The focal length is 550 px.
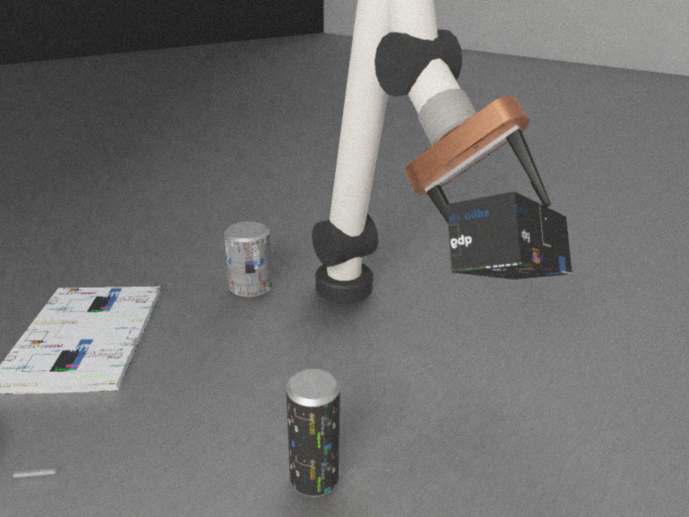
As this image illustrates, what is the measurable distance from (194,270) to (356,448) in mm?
506

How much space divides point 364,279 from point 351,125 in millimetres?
268

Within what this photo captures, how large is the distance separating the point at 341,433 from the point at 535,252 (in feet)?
1.019

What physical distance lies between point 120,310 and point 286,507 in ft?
1.476

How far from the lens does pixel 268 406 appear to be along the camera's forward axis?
0.700 m

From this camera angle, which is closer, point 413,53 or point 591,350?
point 413,53

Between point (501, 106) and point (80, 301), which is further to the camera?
point (80, 301)

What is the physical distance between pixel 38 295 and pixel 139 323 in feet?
0.733

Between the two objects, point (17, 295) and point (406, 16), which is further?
point (17, 295)

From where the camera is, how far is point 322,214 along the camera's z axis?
124.1 centimetres

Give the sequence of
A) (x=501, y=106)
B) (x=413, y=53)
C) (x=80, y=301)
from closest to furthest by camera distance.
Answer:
1. (x=501, y=106)
2. (x=413, y=53)
3. (x=80, y=301)

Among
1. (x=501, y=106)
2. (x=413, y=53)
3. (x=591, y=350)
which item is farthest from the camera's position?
(x=591, y=350)

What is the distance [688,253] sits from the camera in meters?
1.103

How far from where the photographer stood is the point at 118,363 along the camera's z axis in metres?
0.751

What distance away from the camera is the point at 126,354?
2.520 ft

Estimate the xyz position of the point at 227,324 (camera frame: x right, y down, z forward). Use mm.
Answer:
(-183, 103, 857)

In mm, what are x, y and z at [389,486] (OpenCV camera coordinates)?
(48, 246, 596)

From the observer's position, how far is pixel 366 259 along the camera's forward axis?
105.6 centimetres

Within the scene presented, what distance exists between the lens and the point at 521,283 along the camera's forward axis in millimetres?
985

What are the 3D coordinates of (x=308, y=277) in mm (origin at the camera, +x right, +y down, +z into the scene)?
(-64, 34, 991)

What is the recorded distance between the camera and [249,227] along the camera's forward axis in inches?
36.03

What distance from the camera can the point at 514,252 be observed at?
517 mm

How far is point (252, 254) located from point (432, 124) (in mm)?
379
